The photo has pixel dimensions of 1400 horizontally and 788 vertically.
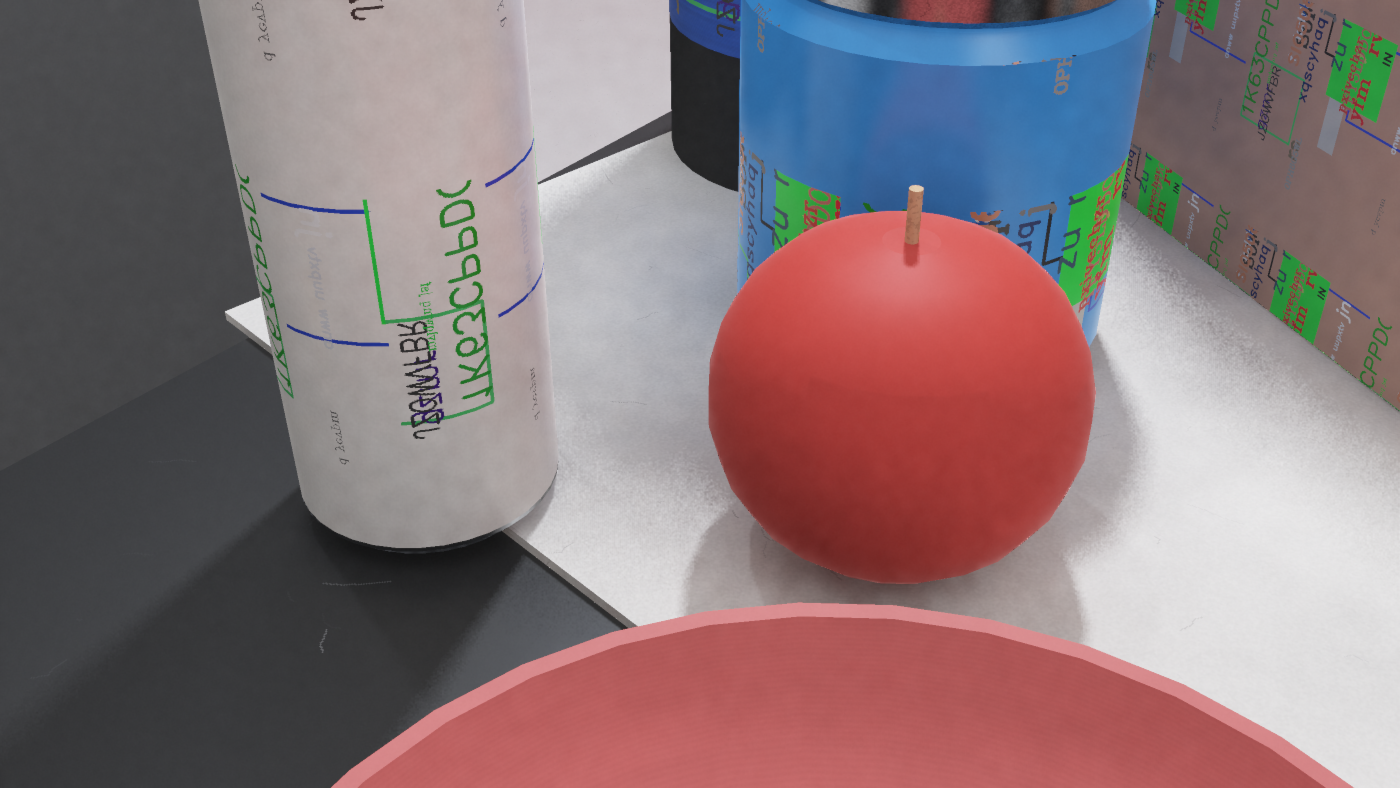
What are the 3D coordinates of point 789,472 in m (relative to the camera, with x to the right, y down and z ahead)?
(0.015, 0.013, 0.246)

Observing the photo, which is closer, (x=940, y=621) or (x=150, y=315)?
(x=940, y=621)

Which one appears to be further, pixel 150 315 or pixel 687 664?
pixel 150 315

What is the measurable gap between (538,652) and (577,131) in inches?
86.02

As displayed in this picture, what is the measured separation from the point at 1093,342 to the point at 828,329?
0.128m

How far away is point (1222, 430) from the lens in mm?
317

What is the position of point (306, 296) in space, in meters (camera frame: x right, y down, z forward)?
(-0.068, -0.017, 0.250)

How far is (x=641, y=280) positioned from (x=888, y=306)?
0.457 ft

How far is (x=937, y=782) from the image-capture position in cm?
21.6

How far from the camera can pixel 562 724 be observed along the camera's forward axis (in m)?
0.211

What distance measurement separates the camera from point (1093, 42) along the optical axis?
0.914ft

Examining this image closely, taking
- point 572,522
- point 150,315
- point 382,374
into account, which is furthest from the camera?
point 150,315

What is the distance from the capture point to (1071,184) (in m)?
0.294

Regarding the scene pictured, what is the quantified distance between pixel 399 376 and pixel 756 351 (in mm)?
63

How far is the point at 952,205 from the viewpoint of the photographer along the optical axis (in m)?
0.289

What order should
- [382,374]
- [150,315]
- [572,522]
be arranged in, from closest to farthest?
[382,374] < [572,522] < [150,315]

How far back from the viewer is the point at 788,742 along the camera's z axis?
0.717 ft

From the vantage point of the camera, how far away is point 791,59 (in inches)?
11.38

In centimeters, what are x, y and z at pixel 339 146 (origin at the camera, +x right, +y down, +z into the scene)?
(-5.8, -4.0, 23.1)

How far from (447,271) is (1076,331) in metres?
0.110

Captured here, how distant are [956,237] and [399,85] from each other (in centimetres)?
9.9

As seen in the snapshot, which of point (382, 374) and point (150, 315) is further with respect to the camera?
point (150, 315)

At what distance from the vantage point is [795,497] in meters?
0.249
